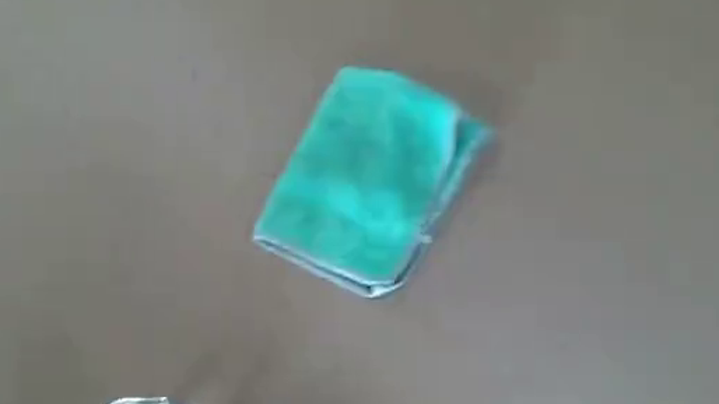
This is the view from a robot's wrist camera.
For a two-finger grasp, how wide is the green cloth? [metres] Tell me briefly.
roughly 0.112 m
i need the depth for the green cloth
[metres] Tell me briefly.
It's about 0.371 m away.
